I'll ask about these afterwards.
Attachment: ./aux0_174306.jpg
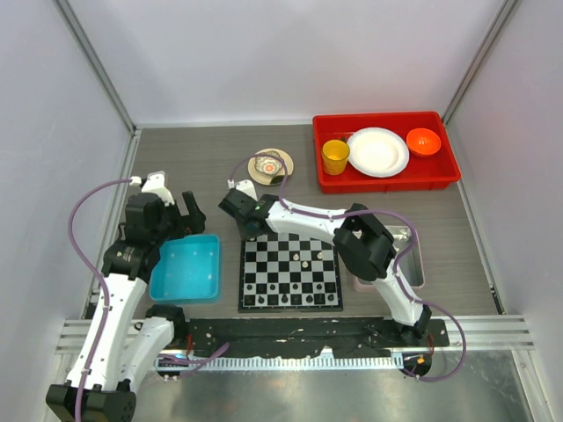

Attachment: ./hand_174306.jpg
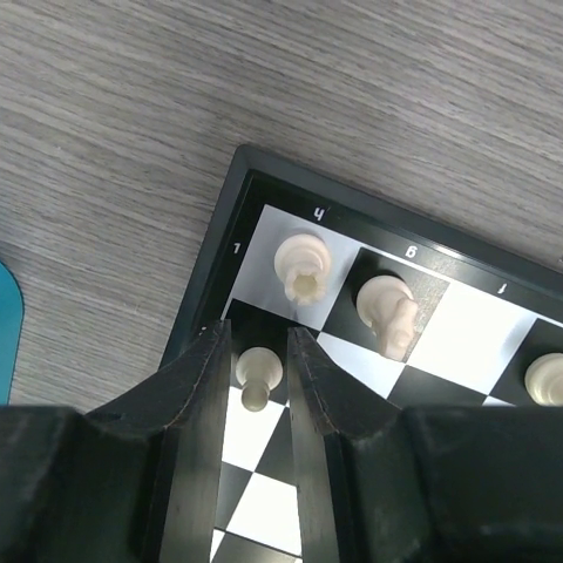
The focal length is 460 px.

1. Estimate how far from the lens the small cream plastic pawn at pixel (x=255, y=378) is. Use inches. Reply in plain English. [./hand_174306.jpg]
The picture puts the small cream plastic pawn at pixel (x=255, y=378) at a depth of 5.8 inches.
